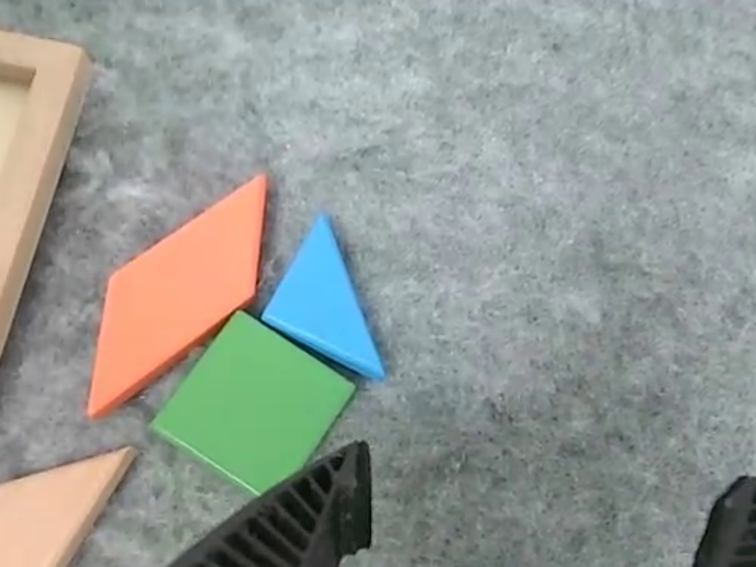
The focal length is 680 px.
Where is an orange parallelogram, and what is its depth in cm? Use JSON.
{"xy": [176, 313], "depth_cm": 16.9}
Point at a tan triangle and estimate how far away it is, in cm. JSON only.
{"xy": [44, 522], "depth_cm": 15.4}
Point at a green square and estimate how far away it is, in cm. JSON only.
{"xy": [256, 405], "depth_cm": 16.7}
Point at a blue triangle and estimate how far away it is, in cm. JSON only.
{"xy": [321, 302], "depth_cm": 17.6}
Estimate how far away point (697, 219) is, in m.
0.206
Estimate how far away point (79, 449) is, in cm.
16.7
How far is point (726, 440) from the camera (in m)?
0.190
